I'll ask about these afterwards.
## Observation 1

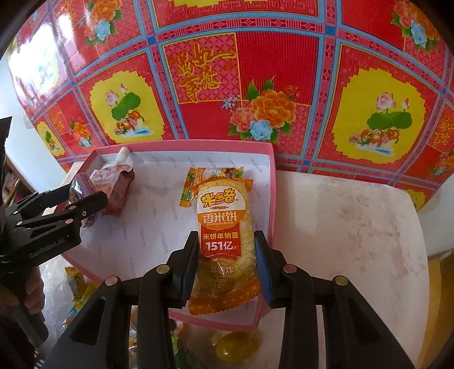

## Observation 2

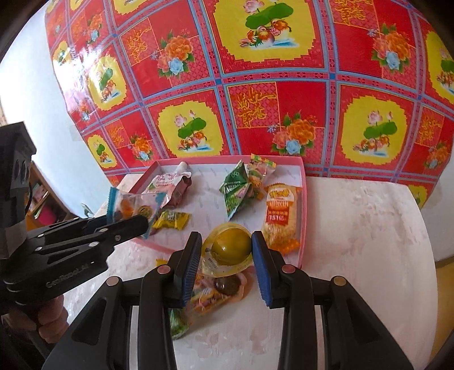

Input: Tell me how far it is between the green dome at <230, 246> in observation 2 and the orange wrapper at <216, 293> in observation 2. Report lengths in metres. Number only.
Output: 0.068
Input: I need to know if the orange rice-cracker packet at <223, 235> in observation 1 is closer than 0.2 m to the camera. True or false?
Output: true
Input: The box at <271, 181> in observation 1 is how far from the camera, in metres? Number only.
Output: 0.151
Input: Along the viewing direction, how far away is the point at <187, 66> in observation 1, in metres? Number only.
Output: 0.127
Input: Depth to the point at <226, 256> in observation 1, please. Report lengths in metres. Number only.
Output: 0.099
